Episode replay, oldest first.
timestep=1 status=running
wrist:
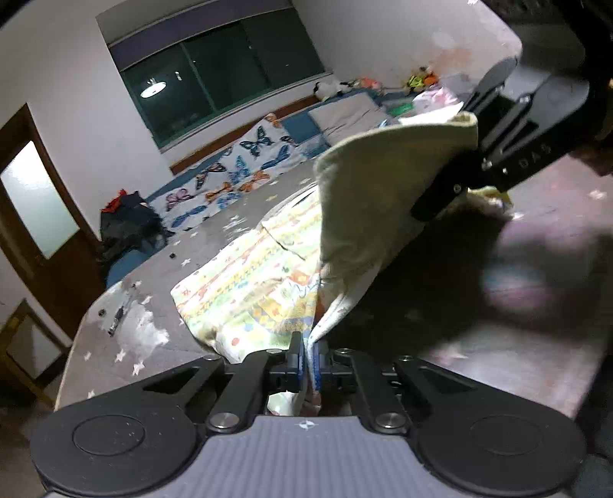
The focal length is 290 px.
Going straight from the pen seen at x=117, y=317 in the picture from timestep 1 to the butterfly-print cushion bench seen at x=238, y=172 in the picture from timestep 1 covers 1.64 meters.
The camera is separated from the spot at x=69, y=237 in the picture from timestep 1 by 1.71 meters.
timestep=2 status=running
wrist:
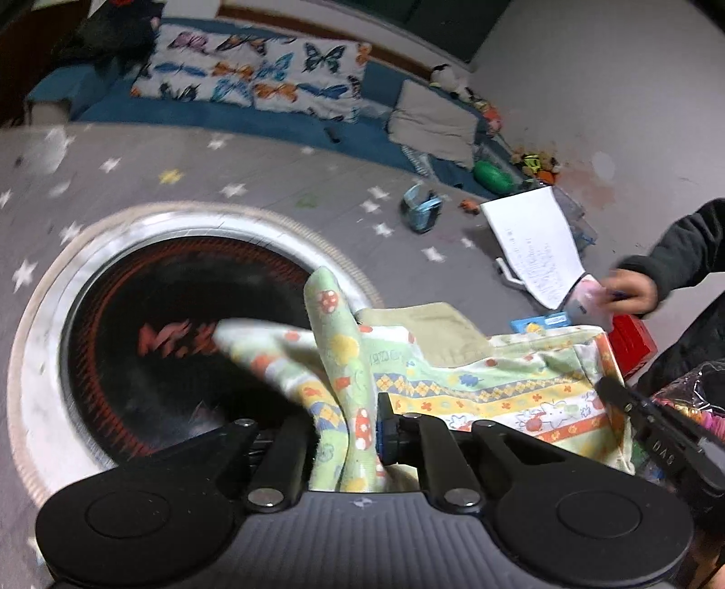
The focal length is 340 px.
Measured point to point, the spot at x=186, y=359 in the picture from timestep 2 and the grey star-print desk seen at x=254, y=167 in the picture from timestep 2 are 0.27 meters apart.
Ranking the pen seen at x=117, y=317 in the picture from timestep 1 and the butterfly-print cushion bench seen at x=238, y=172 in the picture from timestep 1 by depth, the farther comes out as the butterfly-print cushion bench.
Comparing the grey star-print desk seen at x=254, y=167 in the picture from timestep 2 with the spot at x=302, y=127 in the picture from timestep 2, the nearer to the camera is the grey star-print desk seen at x=254, y=167 in the picture from timestep 2.
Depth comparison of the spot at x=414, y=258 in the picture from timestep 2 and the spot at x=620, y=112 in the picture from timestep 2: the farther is the spot at x=620, y=112 in the picture from timestep 2.
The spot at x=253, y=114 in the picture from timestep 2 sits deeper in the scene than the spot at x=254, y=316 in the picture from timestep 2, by 0.98 meters.
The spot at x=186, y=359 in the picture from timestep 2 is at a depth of 0.19 meters.
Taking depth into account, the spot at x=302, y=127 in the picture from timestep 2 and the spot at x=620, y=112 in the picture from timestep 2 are 1.74 meters apart.
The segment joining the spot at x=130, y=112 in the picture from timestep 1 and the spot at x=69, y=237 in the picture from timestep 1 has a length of 1.11 meters.
